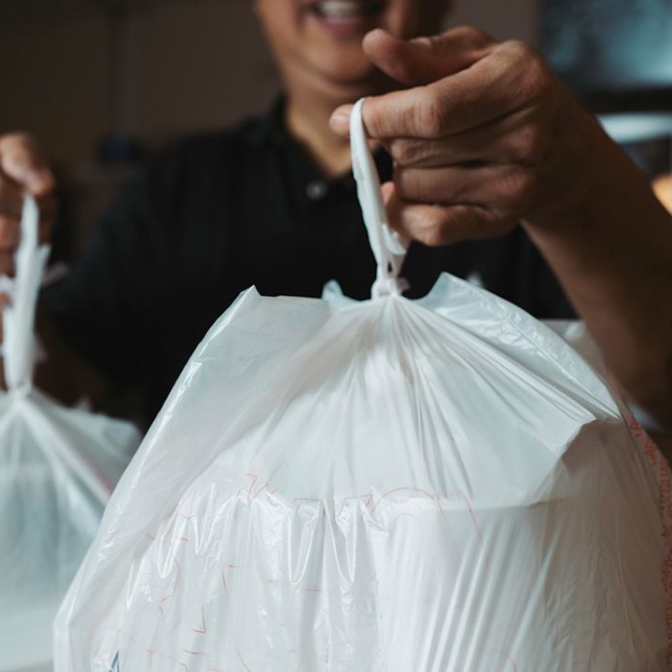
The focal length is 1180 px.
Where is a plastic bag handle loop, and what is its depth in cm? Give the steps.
Location: (374, 211)
Endpoints: (354, 104), (392, 293)
Size in pixels = √((392 - 354)² + (293 - 104)²) = 193 px
Physical size ≈ 7.5 cm
Distance from the camera = focal length · physical size / size in pixels = 1180 · 7.5 / 193 = 45.9 cm
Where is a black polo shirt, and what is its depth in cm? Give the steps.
Location: (244, 245)
Endpoints: (46, 290), (522, 230)
Size in pixels = √((522 - 46)² + (290 - 230)²) = 480 px
Physical size ≈ 35.2 cm
Distance from the camera = focal length · physical size / size in pixels = 1180 · 35.2 / 480 = 86.5 cm
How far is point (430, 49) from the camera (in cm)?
47.4
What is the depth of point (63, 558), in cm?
53.3
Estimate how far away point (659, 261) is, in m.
0.618
